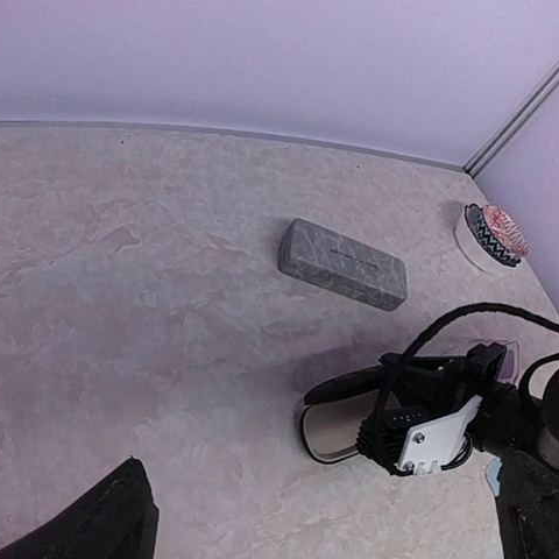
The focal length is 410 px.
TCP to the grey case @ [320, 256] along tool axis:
37.0 centimeters.
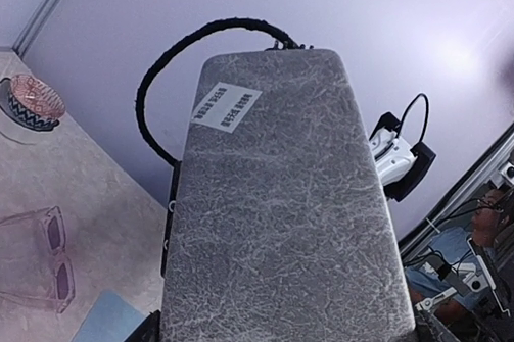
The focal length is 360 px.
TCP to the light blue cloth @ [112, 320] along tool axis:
20.0 centimeters.
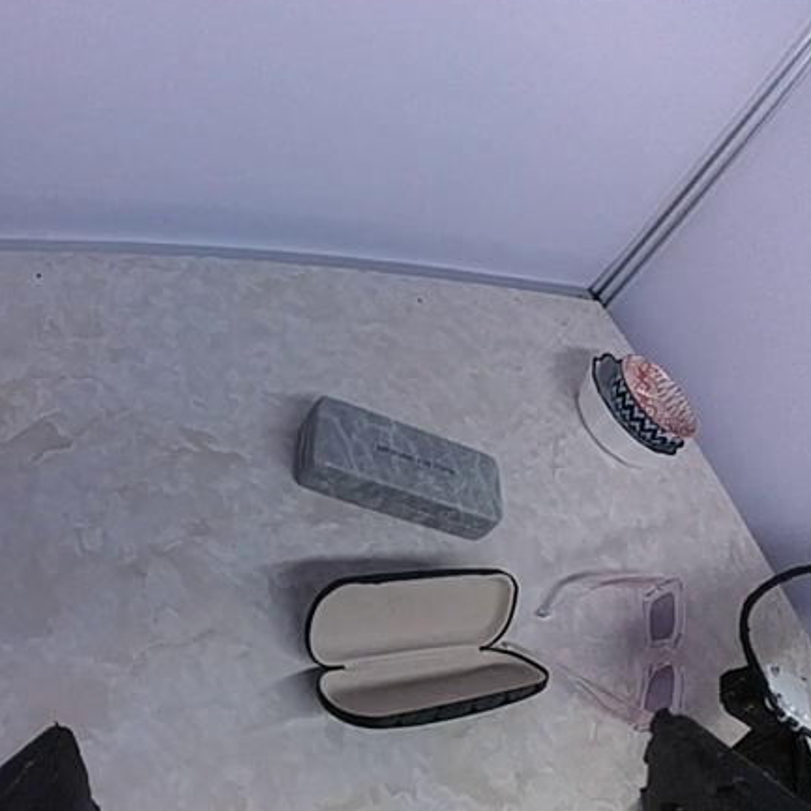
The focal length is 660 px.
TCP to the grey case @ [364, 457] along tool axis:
35.5 centimeters.
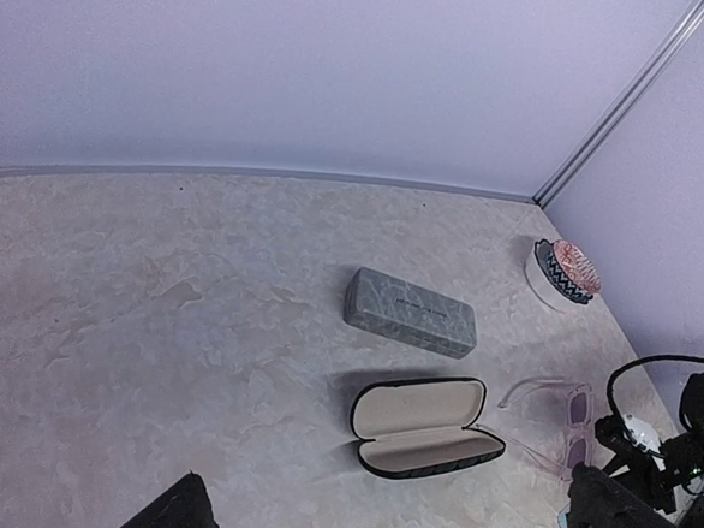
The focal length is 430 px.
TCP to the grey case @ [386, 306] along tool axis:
35.4 centimeters.
